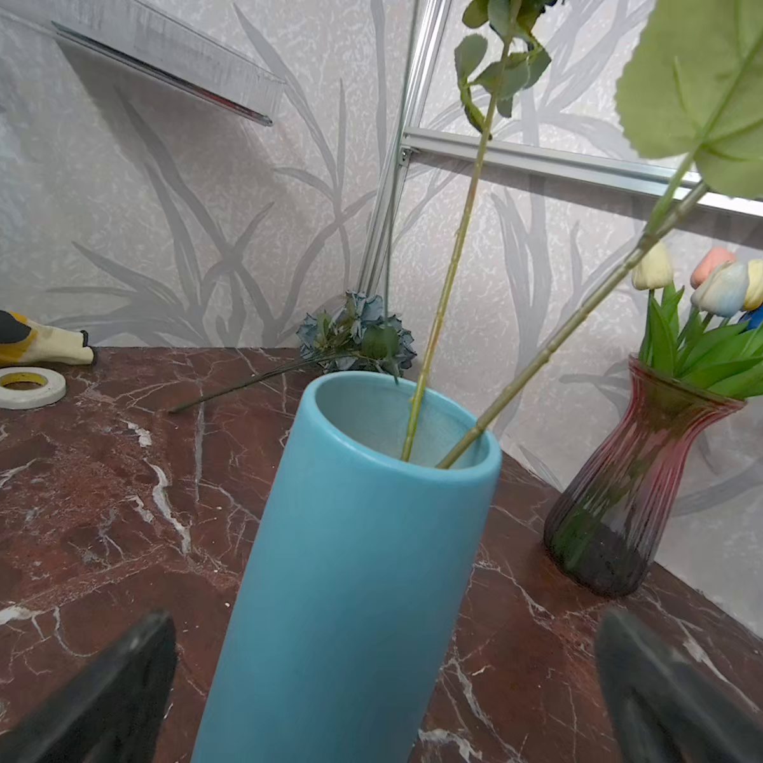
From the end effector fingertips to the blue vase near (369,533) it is 2.9 centimeters.
